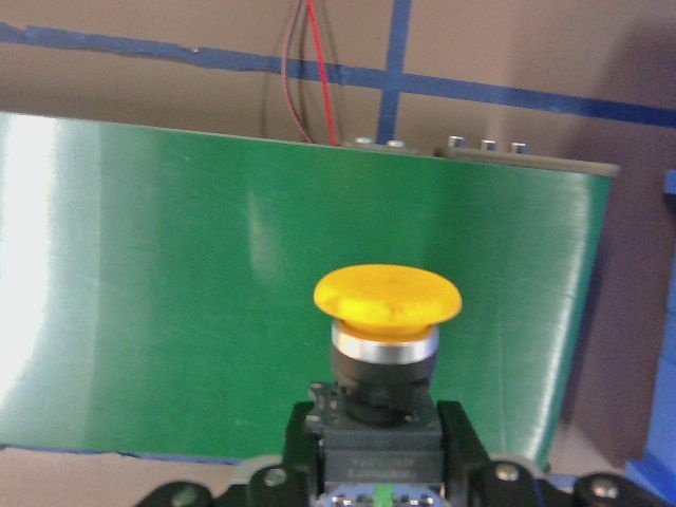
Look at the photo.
Between pixel (204, 25) and pixel (589, 173), the object deeper in the scene is pixel (204, 25).
Between pixel (501, 35) and pixel (176, 388), the object deeper in the scene is pixel (501, 35).
Between pixel (580, 426) and pixel (433, 387), the object deeper in the scene is pixel (580, 426).
Along the camera's viewing axis, pixel (114, 352) is 21.7cm out.
As the crow flies, pixel (176, 388) to pixel (589, 173) is 20.7cm.
The distance of pixel (114, 352) from pixel (580, 426) is about 28.3cm.
The distance from pixel (204, 25) to pixel (501, 35) is 15.9cm.
